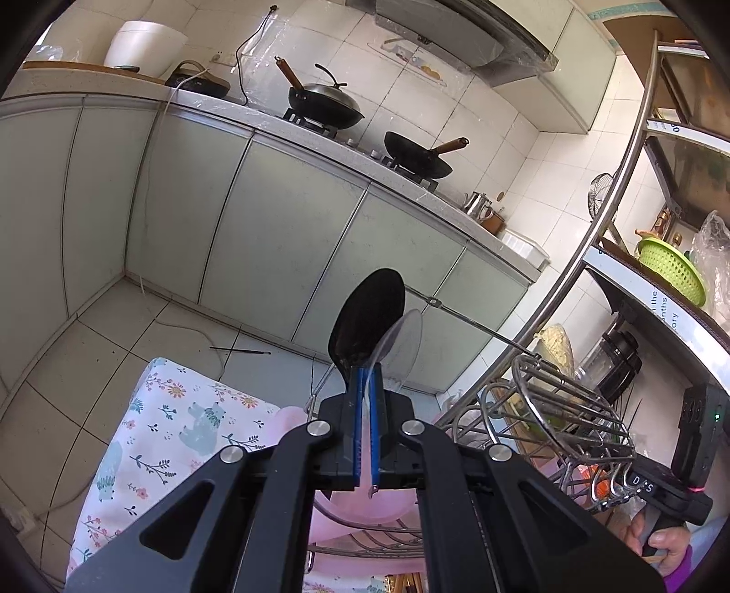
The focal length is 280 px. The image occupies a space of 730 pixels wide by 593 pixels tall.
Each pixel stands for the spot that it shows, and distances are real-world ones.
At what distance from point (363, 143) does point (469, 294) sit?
2.839 feet

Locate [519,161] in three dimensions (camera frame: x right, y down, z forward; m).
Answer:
(0.880, -0.800, 1.289)

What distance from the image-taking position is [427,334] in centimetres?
110.0

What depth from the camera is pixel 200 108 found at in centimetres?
59.1

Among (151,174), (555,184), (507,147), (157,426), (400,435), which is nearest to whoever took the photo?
(400,435)

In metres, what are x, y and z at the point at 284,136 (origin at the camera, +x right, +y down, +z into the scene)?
(-0.232, -0.473, 0.685)

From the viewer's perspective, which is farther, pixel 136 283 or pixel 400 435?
pixel 136 283

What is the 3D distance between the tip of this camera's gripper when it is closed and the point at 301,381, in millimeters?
955

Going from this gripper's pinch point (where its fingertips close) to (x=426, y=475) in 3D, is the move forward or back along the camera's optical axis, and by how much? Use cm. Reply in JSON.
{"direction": "back", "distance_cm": 7.2}

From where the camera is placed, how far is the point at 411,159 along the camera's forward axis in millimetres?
964

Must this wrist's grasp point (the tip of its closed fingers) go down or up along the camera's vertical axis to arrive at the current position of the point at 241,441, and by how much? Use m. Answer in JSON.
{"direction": "down", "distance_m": 0.106}

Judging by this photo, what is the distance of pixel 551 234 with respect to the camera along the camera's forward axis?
3.257 ft

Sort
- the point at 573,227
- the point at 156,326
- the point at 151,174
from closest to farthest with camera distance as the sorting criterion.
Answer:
the point at 151,174, the point at 156,326, the point at 573,227

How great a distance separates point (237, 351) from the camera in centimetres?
95.4

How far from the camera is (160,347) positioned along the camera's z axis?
0.758 meters

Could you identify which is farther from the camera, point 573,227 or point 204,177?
point 573,227

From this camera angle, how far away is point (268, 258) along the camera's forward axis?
881 mm

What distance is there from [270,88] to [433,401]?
172.4 centimetres

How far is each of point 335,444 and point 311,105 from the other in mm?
1077

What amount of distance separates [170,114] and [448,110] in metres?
1.241

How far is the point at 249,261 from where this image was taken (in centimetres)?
87.7

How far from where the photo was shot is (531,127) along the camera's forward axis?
118.5 cm

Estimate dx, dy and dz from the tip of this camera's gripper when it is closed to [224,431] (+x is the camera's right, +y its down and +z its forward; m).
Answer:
(-0.142, 0.096, 0.105)

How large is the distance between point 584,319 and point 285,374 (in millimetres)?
1095

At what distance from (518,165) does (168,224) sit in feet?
5.634

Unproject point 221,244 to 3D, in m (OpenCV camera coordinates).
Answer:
(-0.480, -0.187, 0.834)

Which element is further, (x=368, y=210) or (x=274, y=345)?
(x=274, y=345)
